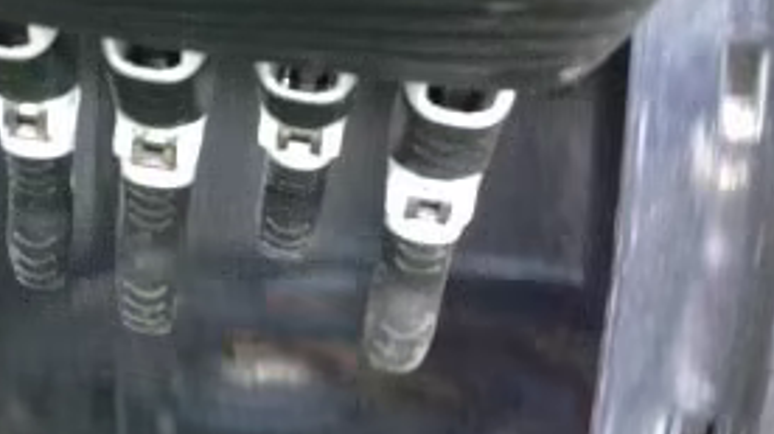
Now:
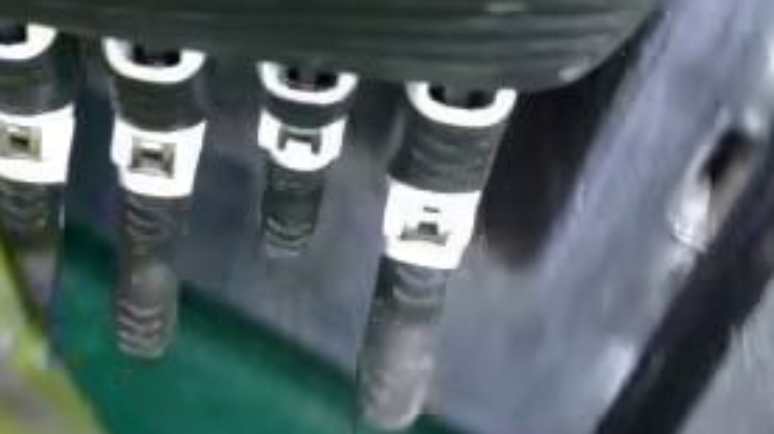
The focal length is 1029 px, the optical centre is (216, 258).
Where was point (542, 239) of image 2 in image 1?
out of view
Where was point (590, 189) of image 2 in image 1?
out of view
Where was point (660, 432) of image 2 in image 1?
out of view
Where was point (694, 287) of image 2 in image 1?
out of view
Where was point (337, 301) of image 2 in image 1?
out of view
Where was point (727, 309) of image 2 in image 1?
out of view
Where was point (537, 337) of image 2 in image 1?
out of view
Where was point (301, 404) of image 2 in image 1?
out of view
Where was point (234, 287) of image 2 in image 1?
out of view
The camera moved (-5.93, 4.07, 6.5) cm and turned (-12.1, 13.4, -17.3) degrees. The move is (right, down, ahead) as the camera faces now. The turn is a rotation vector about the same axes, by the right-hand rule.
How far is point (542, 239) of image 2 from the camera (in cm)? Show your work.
Same point in image 1: out of view, so can't triangulate
Estimated depth ≈ 22.4 cm
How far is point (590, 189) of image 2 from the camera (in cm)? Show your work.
Same point in image 1: out of view, so can't triangulate
Estimated depth ≈ 21.7 cm
